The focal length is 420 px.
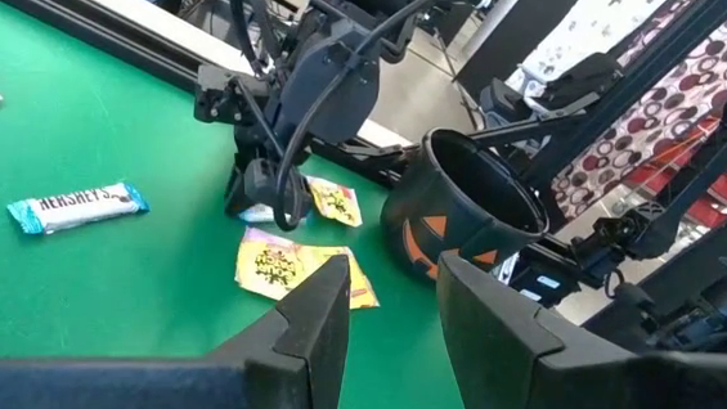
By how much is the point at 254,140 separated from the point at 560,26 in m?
3.68

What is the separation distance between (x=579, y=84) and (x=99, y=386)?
3010 millimetres

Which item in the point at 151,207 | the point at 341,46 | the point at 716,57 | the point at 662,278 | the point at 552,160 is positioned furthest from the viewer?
the point at 716,57

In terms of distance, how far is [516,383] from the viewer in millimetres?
65

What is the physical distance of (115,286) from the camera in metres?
0.31

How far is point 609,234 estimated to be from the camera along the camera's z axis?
2.402 ft

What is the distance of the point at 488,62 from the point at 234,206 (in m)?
3.92

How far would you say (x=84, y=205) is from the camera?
33.0 centimetres

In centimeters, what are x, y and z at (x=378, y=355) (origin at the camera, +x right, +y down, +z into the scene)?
(1.5, 14.3, 39.5)

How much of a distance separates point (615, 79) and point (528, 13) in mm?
3585

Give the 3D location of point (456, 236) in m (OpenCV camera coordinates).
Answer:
(0.096, 0.032, 0.432)

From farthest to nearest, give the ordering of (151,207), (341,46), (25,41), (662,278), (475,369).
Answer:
(662,278) > (25,41) > (151,207) > (341,46) > (475,369)

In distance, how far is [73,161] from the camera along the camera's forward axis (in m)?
0.36

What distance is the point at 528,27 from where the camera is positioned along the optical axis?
3571 mm

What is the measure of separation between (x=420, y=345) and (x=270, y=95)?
0.937ft

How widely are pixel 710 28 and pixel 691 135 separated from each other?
2.21 metres

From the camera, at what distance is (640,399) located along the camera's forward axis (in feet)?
0.13

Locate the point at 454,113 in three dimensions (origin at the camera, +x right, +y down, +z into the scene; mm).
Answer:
(805, -801, 3682)

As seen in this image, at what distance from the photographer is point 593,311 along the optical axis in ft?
7.88

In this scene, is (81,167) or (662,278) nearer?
(81,167)

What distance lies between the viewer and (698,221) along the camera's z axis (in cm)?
346.9

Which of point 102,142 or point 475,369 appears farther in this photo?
point 102,142

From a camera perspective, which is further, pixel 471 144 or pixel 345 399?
pixel 471 144
